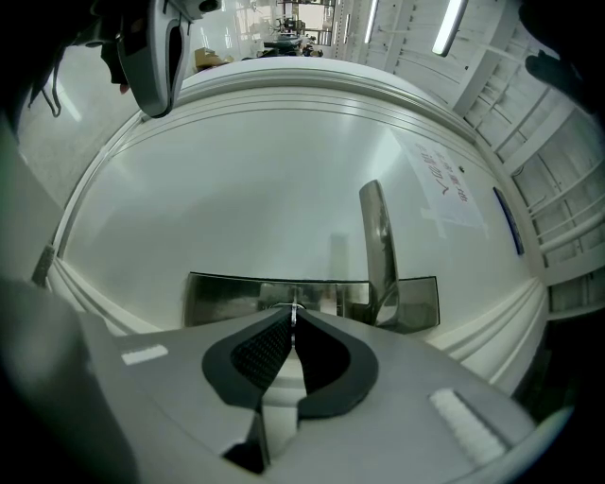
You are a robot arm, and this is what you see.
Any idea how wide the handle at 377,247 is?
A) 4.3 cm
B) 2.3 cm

B) 2.3 cm

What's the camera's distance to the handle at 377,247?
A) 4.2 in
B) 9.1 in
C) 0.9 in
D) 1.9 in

A) 4.2 in

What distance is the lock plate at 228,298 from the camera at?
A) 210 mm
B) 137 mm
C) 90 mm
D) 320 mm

B) 137 mm

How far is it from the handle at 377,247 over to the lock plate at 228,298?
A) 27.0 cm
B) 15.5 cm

B) 15.5 cm

